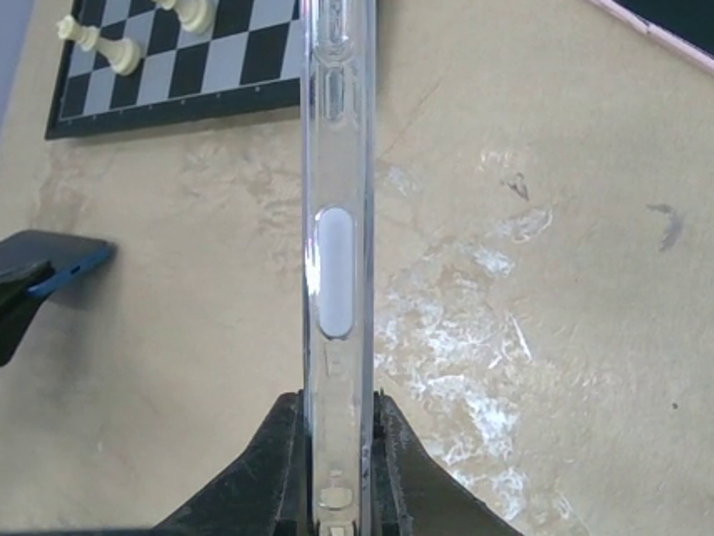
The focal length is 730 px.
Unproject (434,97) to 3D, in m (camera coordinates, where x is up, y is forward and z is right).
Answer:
(0.086, 0.377, 0.039)

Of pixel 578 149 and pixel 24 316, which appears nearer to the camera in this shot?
pixel 578 149

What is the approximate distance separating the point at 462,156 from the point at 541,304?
0.285 ft

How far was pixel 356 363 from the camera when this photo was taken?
11.5 centimetres

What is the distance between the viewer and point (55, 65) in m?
0.648

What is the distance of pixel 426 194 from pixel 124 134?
11.38 inches

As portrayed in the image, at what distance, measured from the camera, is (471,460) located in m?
0.318

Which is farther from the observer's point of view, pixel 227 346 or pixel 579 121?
pixel 227 346

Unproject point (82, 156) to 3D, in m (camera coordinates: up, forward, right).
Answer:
(0.089, 0.585, -0.220)

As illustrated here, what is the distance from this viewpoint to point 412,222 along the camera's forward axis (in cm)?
36.7

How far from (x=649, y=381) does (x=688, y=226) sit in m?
0.062

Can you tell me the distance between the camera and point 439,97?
37.5cm

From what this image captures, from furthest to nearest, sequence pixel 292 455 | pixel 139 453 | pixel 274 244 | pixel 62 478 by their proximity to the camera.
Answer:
pixel 62 478 > pixel 139 453 > pixel 274 244 > pixel 292 455

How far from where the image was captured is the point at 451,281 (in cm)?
34.5

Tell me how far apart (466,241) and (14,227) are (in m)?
0.458

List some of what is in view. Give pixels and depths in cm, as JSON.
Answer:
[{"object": "empty phone case", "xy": [336, 114], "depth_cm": 11.2}]

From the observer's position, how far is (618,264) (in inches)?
11.74

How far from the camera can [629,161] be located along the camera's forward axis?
30.5 centimetres
